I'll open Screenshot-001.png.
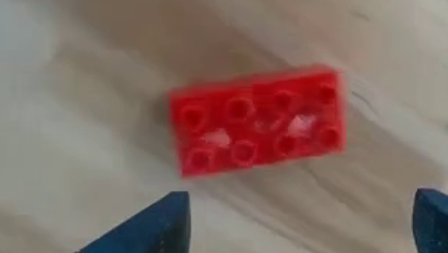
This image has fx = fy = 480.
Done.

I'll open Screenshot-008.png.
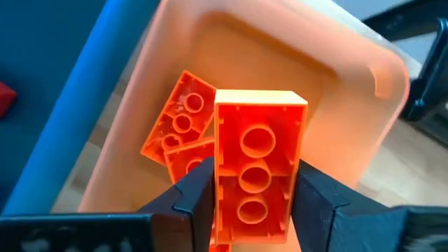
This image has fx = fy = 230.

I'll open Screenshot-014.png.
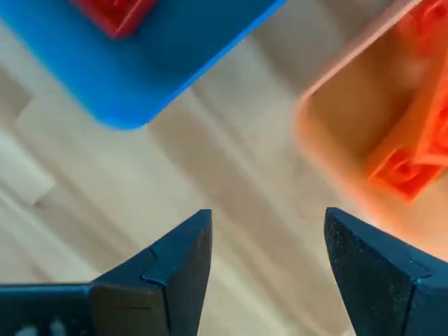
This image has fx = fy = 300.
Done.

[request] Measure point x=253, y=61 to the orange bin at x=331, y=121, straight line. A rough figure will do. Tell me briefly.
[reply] Approximately 6 cm.
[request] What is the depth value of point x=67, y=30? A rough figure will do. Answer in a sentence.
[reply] That's 15 cm.
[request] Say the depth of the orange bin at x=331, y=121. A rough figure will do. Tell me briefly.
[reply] About 19 cm.
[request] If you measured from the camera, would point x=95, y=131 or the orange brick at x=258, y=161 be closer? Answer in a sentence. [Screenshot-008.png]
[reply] The orange brick at x=258, y=161 is in front.
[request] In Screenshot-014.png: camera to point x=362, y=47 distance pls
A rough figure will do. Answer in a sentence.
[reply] I'd say 17 cm.
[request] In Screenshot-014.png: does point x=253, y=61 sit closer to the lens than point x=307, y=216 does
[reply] Yes
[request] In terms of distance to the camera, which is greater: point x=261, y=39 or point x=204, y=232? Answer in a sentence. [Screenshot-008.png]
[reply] It's point x=261, y=39.
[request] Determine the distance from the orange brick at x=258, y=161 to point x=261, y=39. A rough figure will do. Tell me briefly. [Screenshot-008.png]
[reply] Estimated: 11 cm.
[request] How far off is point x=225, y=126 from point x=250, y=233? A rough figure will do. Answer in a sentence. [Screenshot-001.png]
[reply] My estimate is 6 cm.
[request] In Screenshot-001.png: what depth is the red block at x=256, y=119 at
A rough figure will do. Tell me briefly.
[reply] About 18 cm from the camera.
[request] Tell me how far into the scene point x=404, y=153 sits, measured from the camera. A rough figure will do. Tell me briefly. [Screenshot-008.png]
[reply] Around 20 cm.
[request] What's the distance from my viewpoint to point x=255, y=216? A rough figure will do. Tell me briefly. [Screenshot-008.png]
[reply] 9 cm, roughly.
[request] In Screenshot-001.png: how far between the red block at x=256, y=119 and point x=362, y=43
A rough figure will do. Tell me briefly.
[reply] Close to 6 cm.
